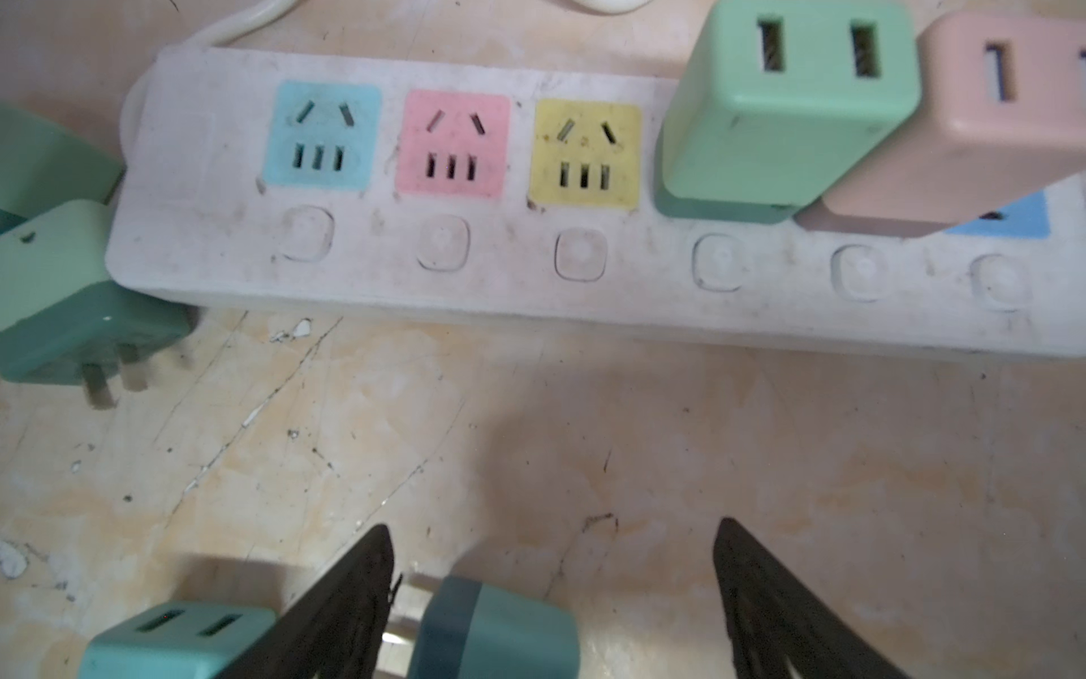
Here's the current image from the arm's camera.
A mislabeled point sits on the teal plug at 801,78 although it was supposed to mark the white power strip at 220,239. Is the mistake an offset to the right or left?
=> Right
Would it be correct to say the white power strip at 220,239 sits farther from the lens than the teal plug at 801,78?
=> Yes
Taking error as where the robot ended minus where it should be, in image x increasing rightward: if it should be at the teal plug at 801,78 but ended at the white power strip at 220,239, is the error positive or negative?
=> Negative
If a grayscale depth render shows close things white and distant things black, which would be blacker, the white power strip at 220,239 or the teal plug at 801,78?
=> The white power strip
